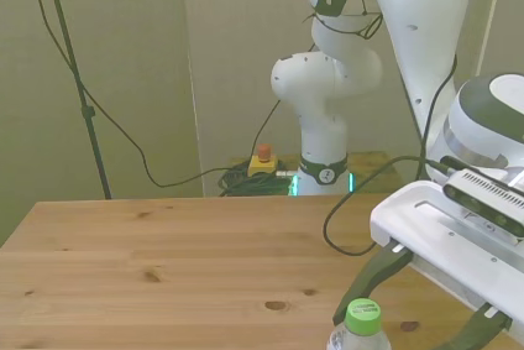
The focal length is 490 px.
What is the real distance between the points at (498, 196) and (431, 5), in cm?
29.0
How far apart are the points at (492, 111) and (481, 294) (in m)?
0.18
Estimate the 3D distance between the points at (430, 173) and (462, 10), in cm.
25.2
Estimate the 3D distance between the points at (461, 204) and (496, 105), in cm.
10.1
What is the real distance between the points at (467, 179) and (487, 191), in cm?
2.7
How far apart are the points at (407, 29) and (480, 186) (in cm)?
27.4
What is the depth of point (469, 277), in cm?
41.9
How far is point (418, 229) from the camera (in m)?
0.47
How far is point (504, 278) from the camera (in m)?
0.41
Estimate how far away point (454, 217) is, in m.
0.47
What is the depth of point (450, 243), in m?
0.45
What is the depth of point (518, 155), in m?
0.47
